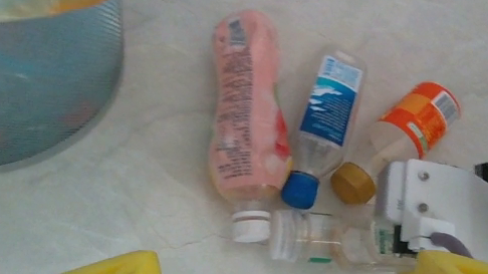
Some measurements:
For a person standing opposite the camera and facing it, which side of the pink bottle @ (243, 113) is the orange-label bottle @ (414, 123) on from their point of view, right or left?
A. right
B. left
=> B.
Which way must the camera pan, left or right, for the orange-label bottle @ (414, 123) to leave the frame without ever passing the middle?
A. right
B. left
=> B.
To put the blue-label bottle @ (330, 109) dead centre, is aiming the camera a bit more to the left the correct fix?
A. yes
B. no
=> B.
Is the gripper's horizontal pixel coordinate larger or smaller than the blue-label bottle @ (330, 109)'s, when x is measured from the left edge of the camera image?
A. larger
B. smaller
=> B.
